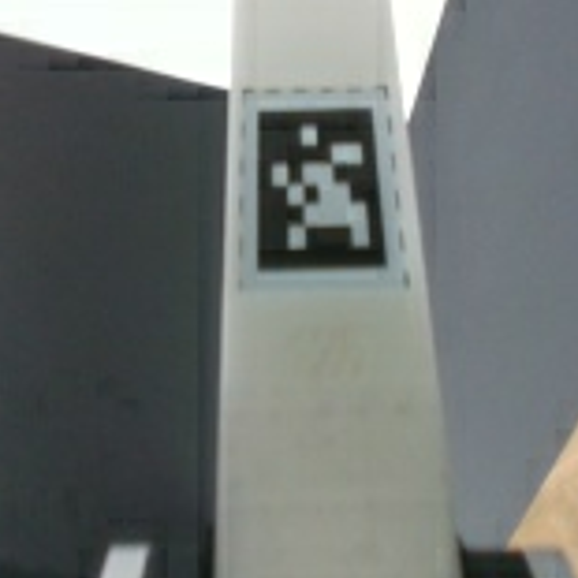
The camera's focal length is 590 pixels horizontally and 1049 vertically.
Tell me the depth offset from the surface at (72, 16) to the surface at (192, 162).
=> About 0.064 metres
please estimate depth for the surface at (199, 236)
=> About 0.253 metres
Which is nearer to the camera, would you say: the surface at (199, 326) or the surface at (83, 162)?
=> The surface at (83, 162)
